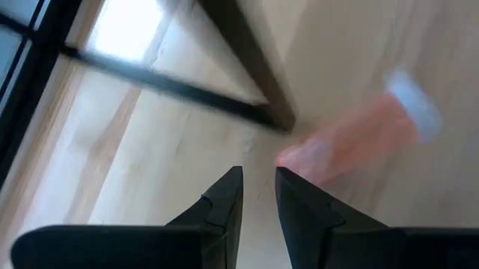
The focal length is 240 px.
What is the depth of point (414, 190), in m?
0.107
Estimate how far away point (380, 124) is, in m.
0.115
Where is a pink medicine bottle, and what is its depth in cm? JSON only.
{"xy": [352, 138], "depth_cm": 11.8}
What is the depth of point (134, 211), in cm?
15.0
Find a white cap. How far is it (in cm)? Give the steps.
Position in the image: (412, 112)
Edge pixels: (393, 71), (435, 133)
Size in pixels = √((435 − 393)² + (133 − 71)²) = 75 px
Physical size ≈ 3.4 cm
Distance from the camera = focal length × physical size / size in pixels = 240 × 3.4 / 75 = 10.9 cm
